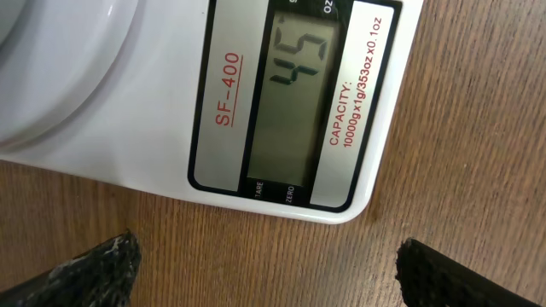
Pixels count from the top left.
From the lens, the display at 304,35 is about 3.3 in away.
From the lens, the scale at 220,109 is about 3.4 in away.
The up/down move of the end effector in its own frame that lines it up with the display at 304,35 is 2.7 in up.
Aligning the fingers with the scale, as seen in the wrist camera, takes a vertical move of 1.8 in up.
